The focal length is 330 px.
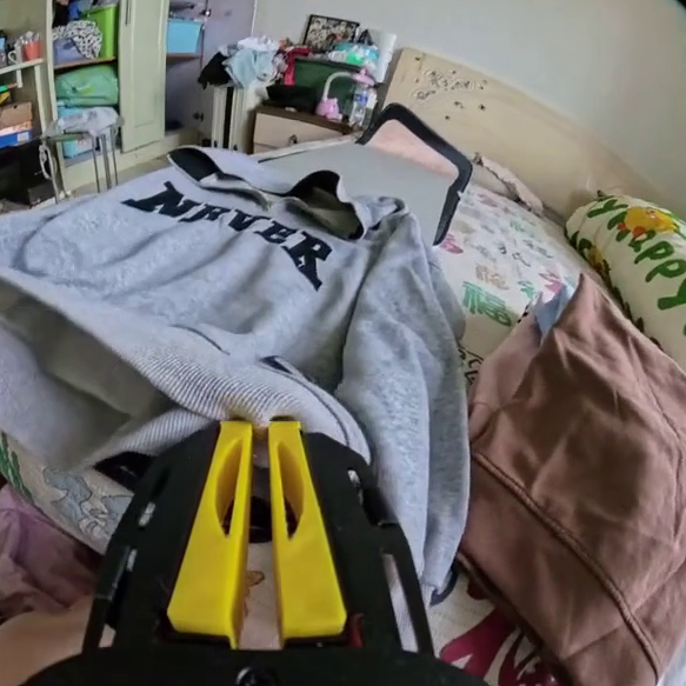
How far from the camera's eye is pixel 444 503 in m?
0.233

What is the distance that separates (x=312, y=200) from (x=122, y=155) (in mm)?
2159

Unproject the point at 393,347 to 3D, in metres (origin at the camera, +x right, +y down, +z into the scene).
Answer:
(0.044, 0.003, 0.296)

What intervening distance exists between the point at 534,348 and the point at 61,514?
570mm

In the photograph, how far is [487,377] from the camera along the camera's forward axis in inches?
13.55

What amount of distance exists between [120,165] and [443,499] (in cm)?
264.9

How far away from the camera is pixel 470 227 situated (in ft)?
2.921

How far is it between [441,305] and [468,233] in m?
0.502

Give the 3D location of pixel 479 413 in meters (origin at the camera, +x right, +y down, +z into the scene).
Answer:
(0.130, 0.060, 0.302)

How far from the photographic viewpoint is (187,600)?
4.6 centimetres

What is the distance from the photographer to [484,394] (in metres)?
0.321

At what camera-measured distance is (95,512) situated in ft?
0.667

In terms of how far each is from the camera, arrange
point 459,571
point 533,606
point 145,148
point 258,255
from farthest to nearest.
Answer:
1. point 145,148
2. point 258,255
3. point 459,571
4. point 533,606

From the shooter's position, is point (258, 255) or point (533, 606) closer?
point (533, 606)

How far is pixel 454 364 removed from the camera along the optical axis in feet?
1.144

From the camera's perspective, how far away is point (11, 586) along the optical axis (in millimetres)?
215

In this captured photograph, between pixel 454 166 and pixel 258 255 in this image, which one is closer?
pixel 258 255

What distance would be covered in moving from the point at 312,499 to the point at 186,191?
596 millimetres

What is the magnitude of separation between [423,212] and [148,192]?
23.59 inches

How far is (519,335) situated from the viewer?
1.376ft

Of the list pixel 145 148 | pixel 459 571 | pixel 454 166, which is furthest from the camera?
pixel 145 148

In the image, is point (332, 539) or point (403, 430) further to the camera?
point (403, 430)

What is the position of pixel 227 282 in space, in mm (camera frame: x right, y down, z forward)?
(-122, -69, 350)
